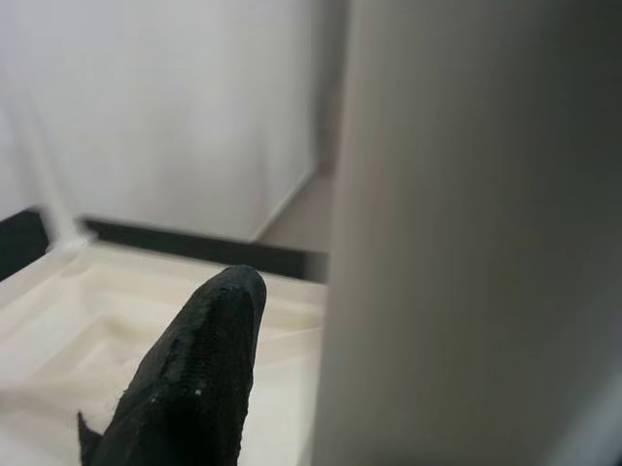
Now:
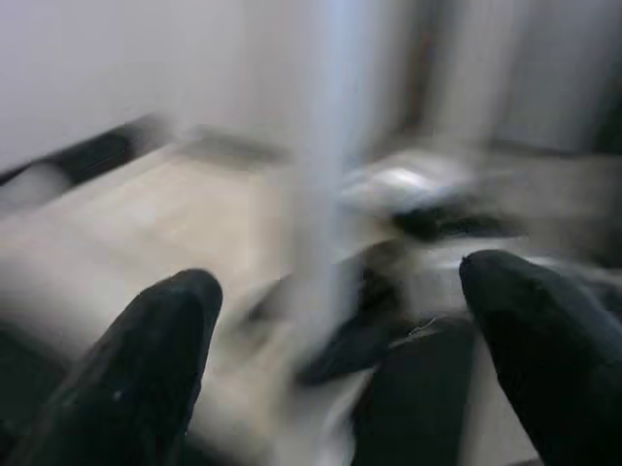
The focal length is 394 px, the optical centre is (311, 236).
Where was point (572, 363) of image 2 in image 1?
on the gripper
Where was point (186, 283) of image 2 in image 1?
on the gripper
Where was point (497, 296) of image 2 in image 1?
on the gripper
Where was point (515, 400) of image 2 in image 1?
on the gripper
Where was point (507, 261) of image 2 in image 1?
on the gripper
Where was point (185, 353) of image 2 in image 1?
on the gripper
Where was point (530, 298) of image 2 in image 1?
on the gripper
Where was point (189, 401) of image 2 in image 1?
on the gripper
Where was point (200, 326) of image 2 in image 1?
on the gripper
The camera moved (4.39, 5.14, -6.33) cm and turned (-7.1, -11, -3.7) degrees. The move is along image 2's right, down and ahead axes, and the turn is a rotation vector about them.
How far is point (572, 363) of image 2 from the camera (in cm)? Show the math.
Same point in image 1: it moves with the camera, so can't triangulate
Depth ≈ 6.2 cm
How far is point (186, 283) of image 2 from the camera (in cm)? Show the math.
Same point in image 1: it moves with the camera, so can't triangulate
Depth ≈ 8.5 cm
